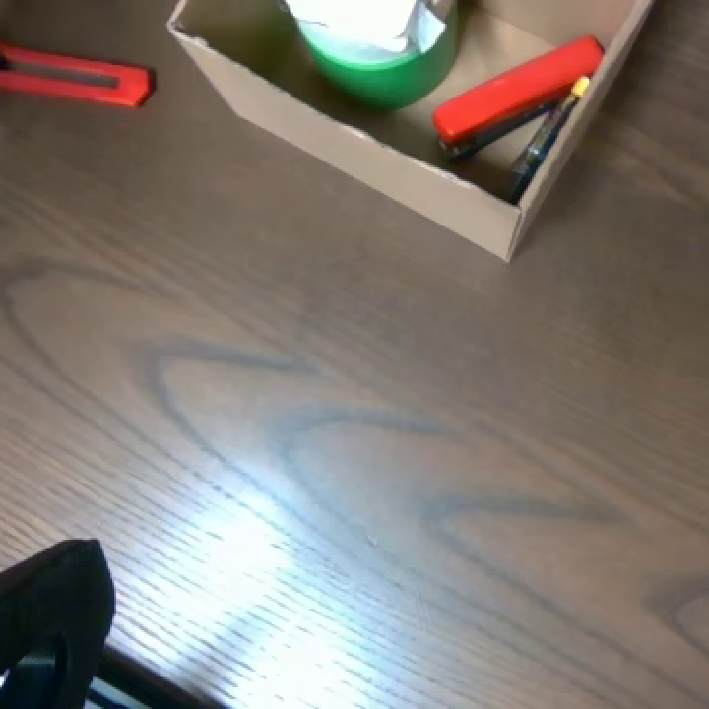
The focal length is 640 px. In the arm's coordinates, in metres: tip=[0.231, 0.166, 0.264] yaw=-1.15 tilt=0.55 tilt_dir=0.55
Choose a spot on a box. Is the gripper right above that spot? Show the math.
Box: at (233, 32)
Spot straight below the gripper: (449, 467)
Offset right in the picture ~ -0.112 m
Offset up in the picture ~ 0.231 m
Picture right, in the arm's axes = (cos(yaw), sin(yaw)) = (cos(-1.15), sin(-1.15)) = (0.408, -0.913)
Picture up, in the arm's axes = (-sin(yaw), cos(yaw)) = (0.913, 0.408)
Move = offset right * picture right + offset up * picture up = -0.112 * (0.408, -0.913) + 0.231 * (0.913, 0.408) = (0.165, 0.197) m
Target = tip + move = (0.231, 0.166) + (0.165, 0.197) = (0.396, 0.363) m
Distance to move = sqrt(0.165**2 + 0.197**2) = 0.257 m
Lined up (within 0.02 m)? 0.257 >= 0.02, so no
